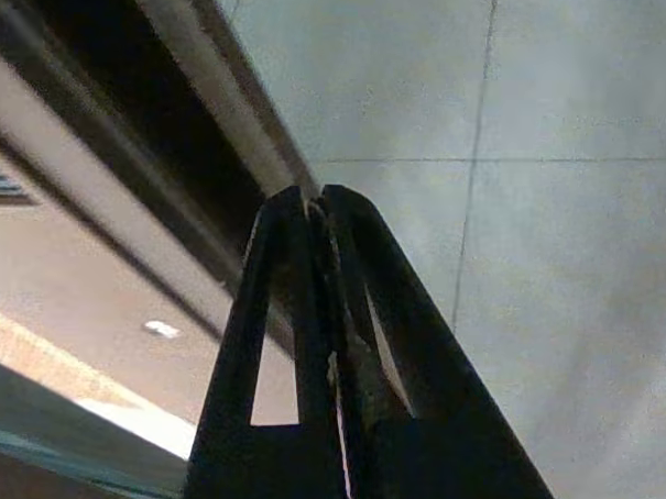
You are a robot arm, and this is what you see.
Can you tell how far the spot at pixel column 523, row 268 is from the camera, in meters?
1.088
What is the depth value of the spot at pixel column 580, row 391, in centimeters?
100.1
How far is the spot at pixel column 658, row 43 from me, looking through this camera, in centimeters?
114.9
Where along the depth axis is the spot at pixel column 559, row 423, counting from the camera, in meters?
0.994
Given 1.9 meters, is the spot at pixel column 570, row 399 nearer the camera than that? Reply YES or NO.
YES
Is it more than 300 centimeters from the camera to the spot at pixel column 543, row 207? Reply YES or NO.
NO
